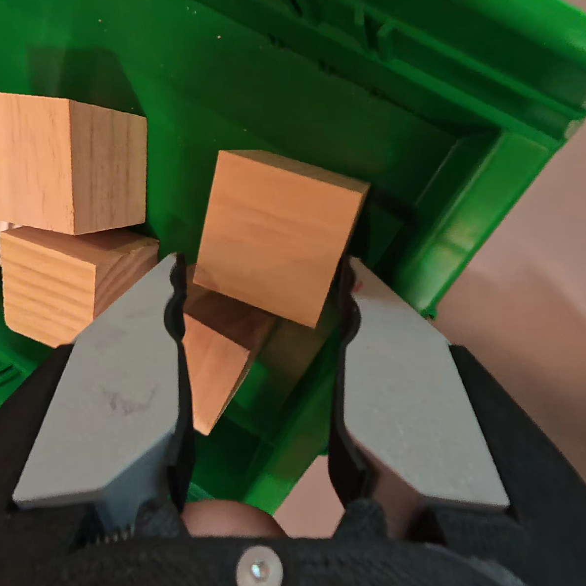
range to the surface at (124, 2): 173 mm
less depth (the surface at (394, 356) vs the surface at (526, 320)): The surface at (394, 356)
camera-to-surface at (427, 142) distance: 164 mm
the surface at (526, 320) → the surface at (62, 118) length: 205 mm
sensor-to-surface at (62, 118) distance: 143 mm
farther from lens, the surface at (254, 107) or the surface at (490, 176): The surface at (254, 107)
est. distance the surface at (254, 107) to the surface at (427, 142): 74 mm
